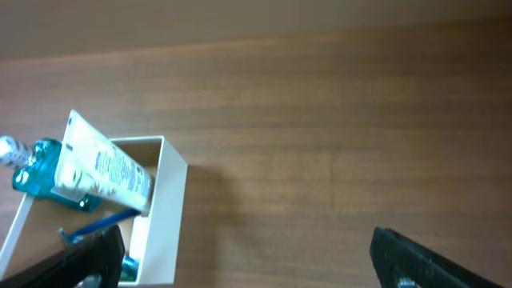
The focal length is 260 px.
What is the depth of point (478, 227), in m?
0.355
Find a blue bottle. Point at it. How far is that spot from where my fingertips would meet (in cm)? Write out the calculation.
Where the fingertips would meet: at (252, 238), depth ~ 9.5 cm
Blue bottle: at (33, 161), depth ~ 32.0 cm
Ahead = object depth - fingertip depth = 32.0 - 9.5 = 22.5 cm
Right of the fingertips ~ -27.4 cm
Down from the fingertips ~ -1.3 cm
Total distance = sqrt(ahead**2 + right**2 + down**2) = sqrt(22.5**2 + (-27.4)**2 + (-1.3)**2) = 35.5 cm
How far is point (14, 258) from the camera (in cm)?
32.6
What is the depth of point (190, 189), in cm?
43.0
